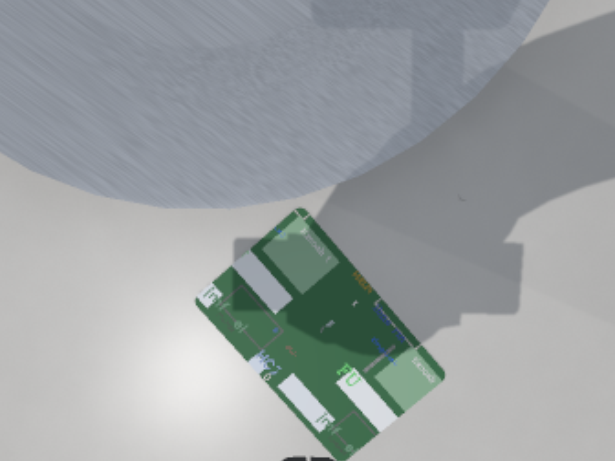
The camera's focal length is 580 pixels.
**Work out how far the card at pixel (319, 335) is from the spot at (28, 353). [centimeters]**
Looks like 11.1 centimeters.

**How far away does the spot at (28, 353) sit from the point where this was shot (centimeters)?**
It's 21.1 centimeters away.

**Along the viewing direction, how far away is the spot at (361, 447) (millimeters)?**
Close to 217 millimeters.

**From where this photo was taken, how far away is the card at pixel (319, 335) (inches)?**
8.5 inches from the camera.

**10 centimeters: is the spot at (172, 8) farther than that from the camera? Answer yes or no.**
Yes

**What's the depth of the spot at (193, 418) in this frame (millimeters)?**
I'd say 214 millimeters.

